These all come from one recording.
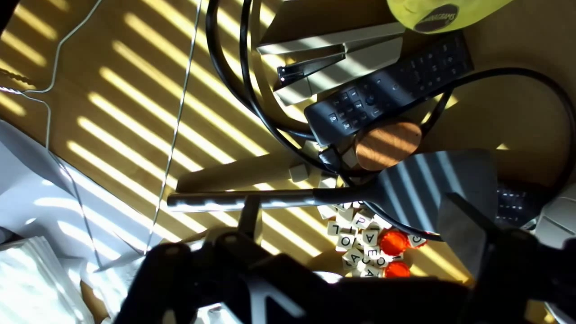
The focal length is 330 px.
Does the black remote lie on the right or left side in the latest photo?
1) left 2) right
2)

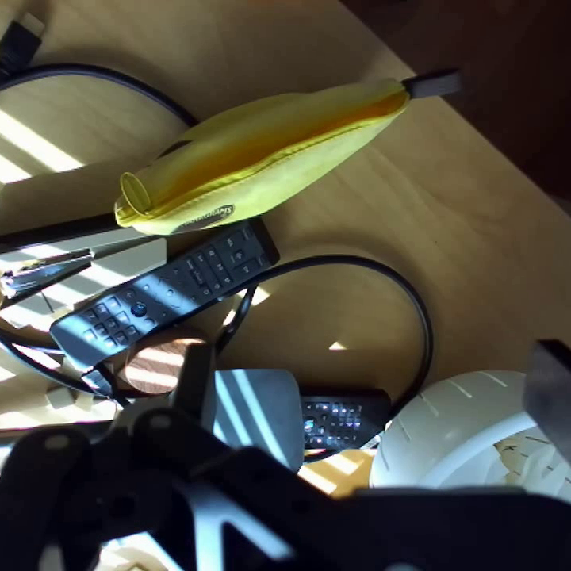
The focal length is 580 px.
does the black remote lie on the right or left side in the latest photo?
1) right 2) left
2)

